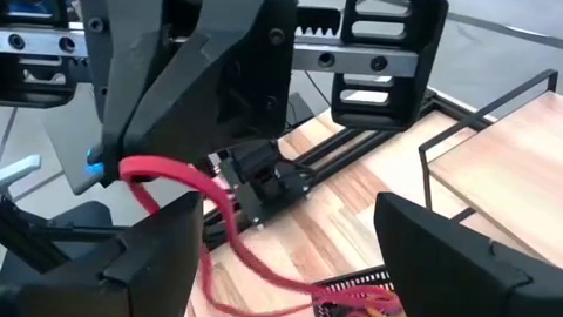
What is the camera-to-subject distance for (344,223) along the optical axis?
65.5 centimetres

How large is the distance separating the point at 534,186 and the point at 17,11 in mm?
486

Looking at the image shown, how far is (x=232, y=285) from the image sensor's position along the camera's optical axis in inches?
24.91

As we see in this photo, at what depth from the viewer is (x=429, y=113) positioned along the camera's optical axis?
2.535 ft

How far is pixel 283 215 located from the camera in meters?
0.71

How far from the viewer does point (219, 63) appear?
4.32 inches

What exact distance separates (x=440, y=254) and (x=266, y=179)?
61.5cm

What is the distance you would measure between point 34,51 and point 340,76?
12.9cm

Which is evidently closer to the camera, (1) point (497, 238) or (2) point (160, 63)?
(2) point (160, 63)

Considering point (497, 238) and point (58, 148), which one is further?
point (58, 148)

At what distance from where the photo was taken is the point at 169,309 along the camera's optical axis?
3.09 inches

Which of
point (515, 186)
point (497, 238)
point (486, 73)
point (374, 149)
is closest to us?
point (515, 186)

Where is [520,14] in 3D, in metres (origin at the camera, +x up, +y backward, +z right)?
(0.864, -2.334, 1.428)

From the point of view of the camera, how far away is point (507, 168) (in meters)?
0.46

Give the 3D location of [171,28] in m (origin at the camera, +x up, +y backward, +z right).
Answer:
(0.051, -0.144, -0.043)

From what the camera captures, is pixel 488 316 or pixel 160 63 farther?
pixel 160 63

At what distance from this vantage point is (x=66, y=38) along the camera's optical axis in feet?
0.48

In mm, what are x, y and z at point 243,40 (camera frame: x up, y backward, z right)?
(38, -119, -12)

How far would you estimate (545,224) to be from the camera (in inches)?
15.68

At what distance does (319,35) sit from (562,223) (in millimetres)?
370

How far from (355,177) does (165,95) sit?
0.65m

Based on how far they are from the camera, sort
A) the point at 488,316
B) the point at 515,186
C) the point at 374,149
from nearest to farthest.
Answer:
the point at 488,316 → the point at 515,186 → the point at 374,149

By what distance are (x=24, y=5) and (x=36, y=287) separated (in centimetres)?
15.7
